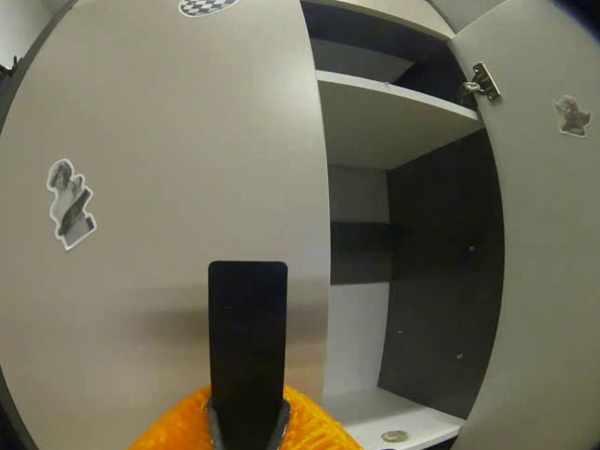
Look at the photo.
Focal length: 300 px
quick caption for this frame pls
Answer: A wrist-camera view of an orange gripper with a flat black piece in front of a cabinet with one door open and stickers on its doors.
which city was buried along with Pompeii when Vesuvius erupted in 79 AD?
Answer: Herculaneum
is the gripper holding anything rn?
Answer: Can't tell for sure; there's a flat black piece at the gripper
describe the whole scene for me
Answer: A wide-angle camera looks at a light-coloured cabinet whose right door is open, showing mostly bare shelves and a dark inner side wall. The doors have a few stickers on them, and a small oval item sits on the lower shelf. At the bottom of the view are orange gripper parts with a flat black piece standing up between them.
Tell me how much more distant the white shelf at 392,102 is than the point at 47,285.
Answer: The white shelf at 392,102 is more remote from the camera than the point at 47,285 by 0.136 m.
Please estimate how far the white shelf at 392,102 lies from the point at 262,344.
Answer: Going straight from the white shelf at 392,102 to the point at 262,344 covers 0.266 m.
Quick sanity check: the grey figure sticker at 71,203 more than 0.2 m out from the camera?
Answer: No
